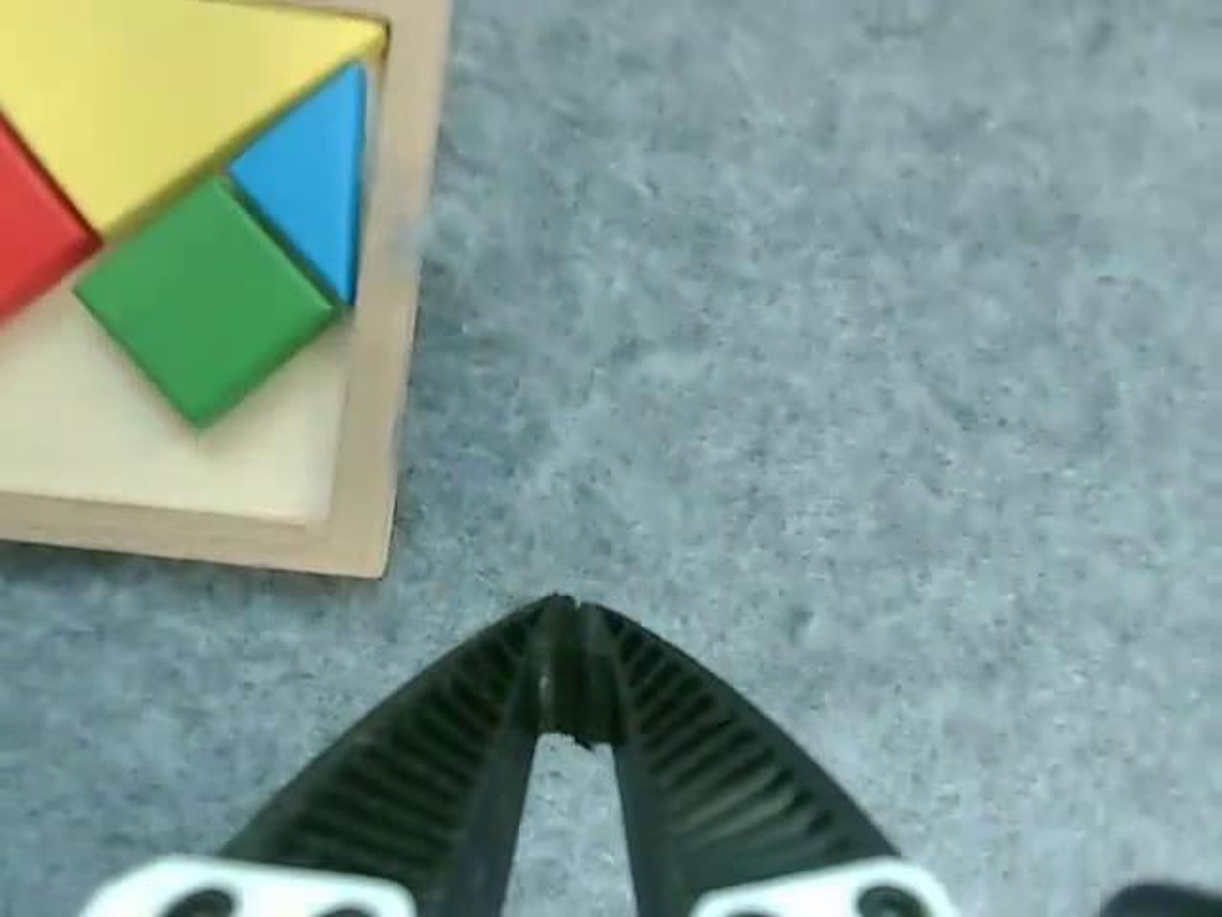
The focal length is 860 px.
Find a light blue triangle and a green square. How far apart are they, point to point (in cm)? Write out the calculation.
Light blue triangle: at (298, 172), depth: about 16.7 cm
Green square: at (201, 297), depth: about 16.4 cm
Difference in the image plane: about 3.0 cm
Depth difference = 16.7 - 16.4 = 0.3 cm
Straight-line distance = sqrt(difference in the image plane^2 + depth difference^2) = sqrt(3.0^2 + 0.3^2) = 3.0 cm
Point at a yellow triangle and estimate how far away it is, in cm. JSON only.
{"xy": [125, 94], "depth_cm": 16.5}
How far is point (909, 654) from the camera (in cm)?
18.0
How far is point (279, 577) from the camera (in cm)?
17.3
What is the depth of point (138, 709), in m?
0.171
